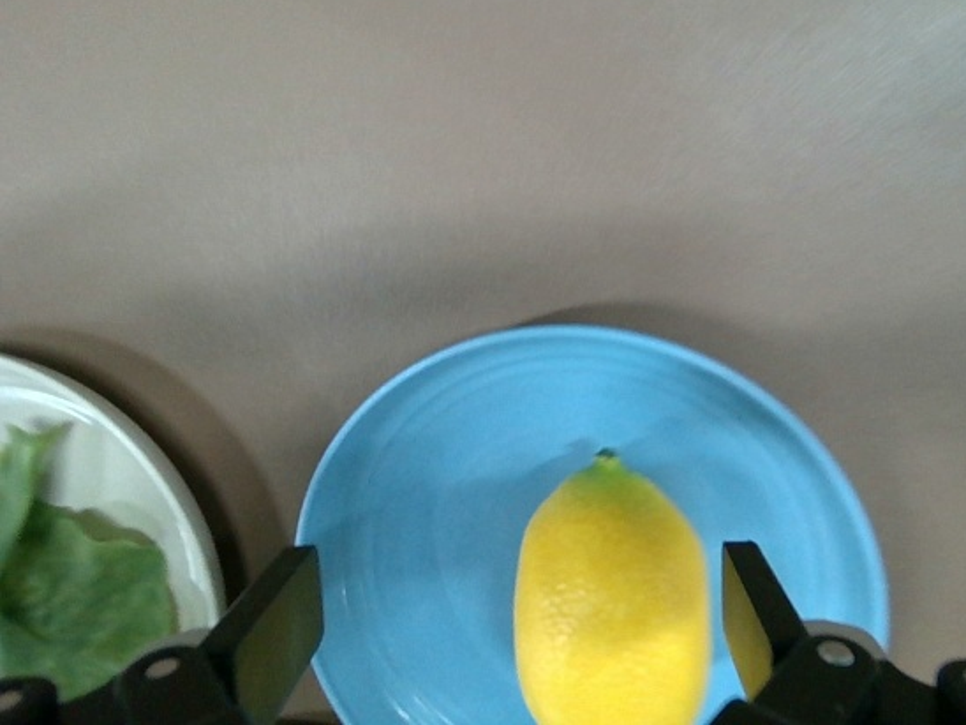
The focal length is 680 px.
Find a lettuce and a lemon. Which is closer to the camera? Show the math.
Lettuce: at (71, 602), depth: about 27.3 cm
Lemon: at (609, 602), depth: about 18.5 cm
Compare the depths: 18.5 < 27.3
Closer: lemon
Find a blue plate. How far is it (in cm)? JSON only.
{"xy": [423, 478], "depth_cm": 24.9}
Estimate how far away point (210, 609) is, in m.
0.263
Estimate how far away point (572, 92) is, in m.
0.226
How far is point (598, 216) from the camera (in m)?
0.232
